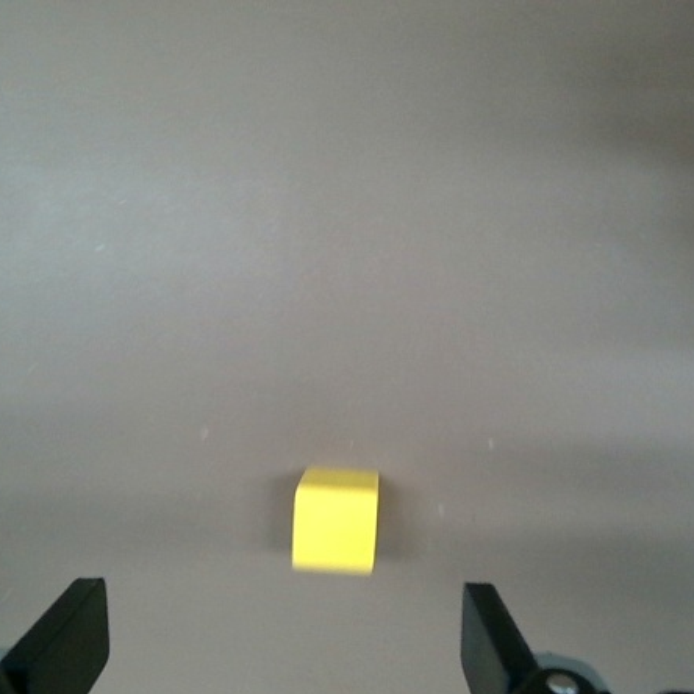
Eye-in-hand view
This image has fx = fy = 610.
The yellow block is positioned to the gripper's right.
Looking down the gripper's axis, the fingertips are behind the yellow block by 19.3 cm.
